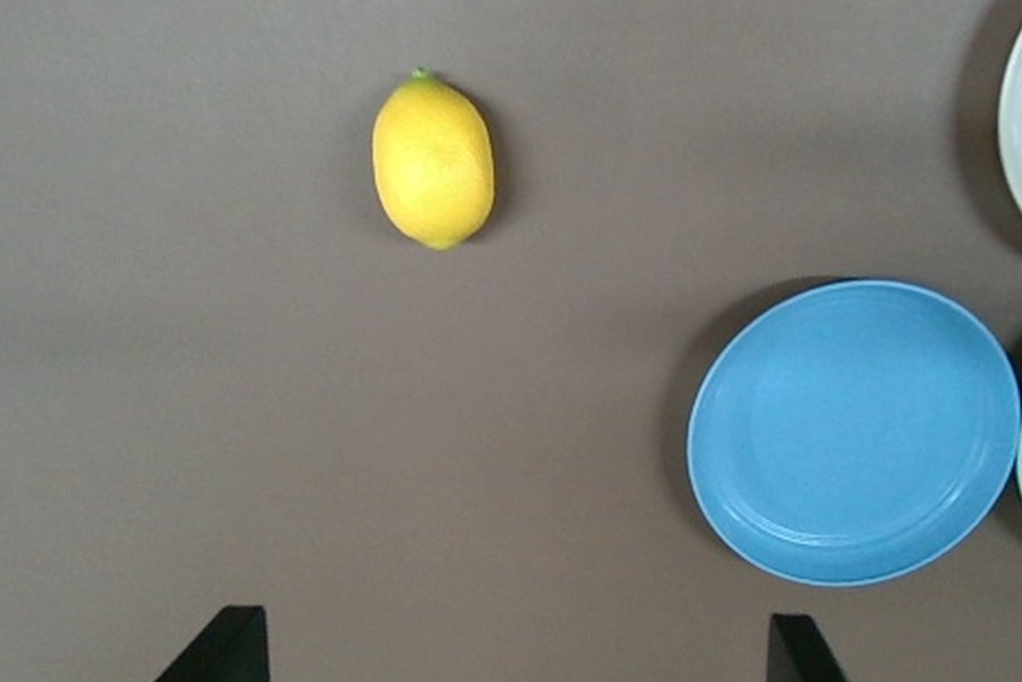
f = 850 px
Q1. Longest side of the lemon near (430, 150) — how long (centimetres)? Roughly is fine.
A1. 9 centimetres

